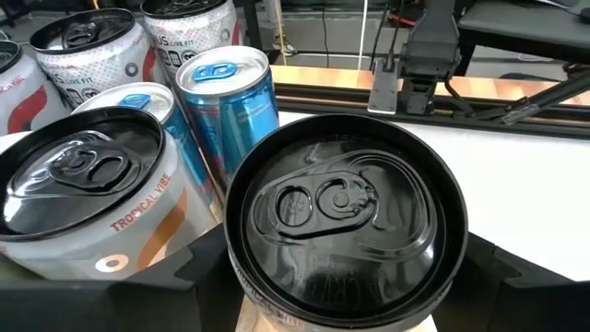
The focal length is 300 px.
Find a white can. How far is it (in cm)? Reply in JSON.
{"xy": [33, 106], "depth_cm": 15.0}
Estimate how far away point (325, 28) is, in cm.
267.7
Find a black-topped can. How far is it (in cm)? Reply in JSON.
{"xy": [347, 213], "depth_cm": 7.9}
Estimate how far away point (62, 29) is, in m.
0.166
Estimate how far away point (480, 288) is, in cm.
6.5
